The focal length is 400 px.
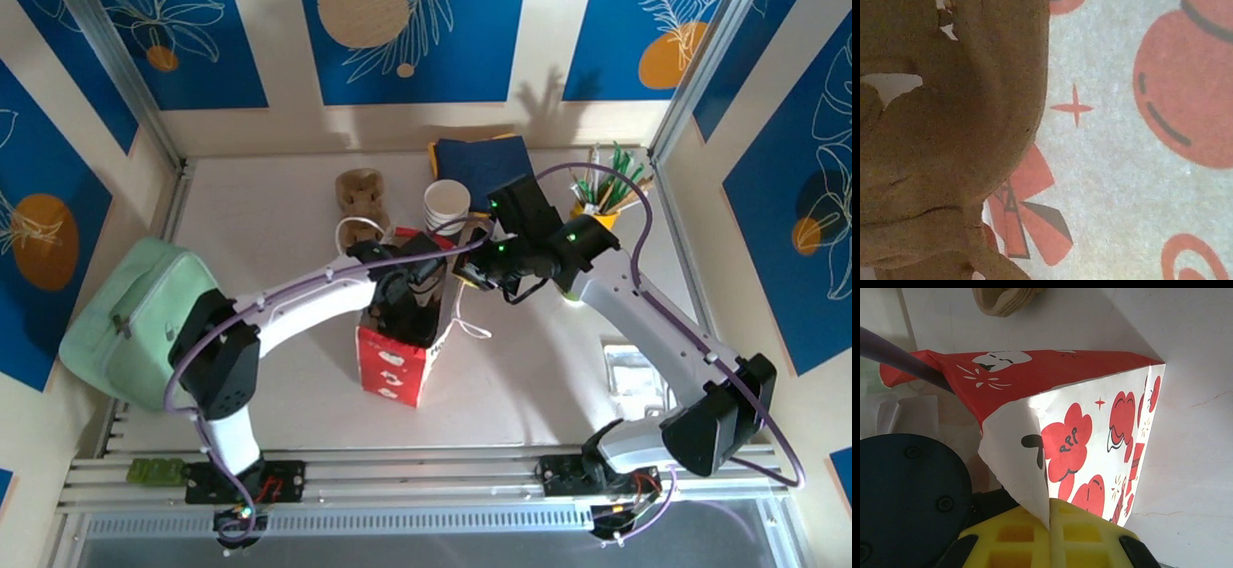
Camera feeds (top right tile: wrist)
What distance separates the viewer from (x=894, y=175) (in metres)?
0.097

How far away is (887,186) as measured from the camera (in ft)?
0.322

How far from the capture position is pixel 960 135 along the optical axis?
10.6 cm

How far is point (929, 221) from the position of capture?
103mm

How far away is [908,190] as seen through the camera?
10.0 centimetres
